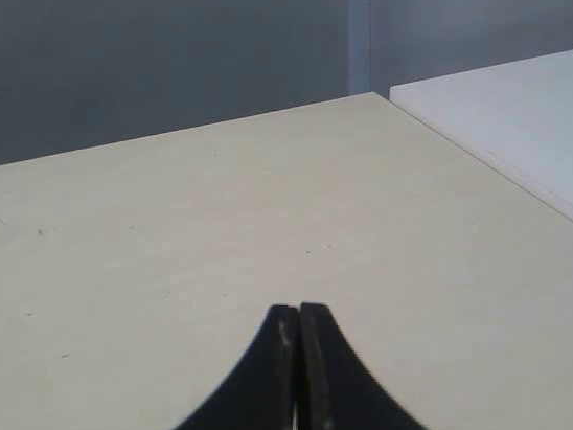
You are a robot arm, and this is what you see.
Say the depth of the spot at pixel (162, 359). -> approximately 35.3 cm
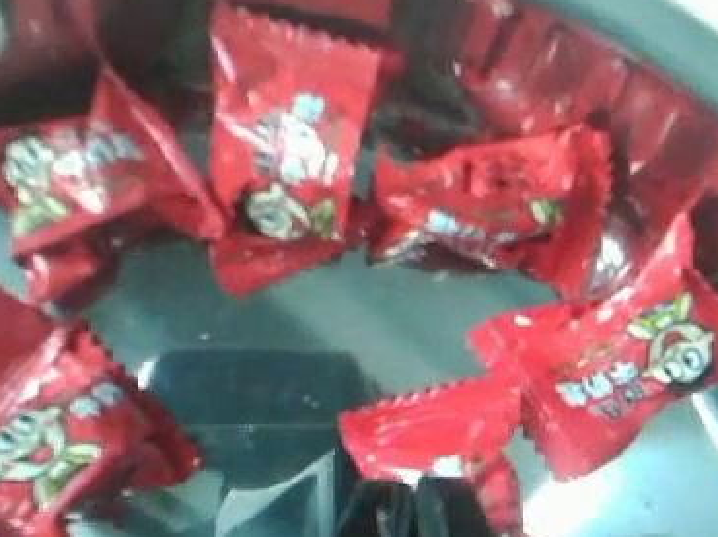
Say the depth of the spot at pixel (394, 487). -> approximately 11.0 cm
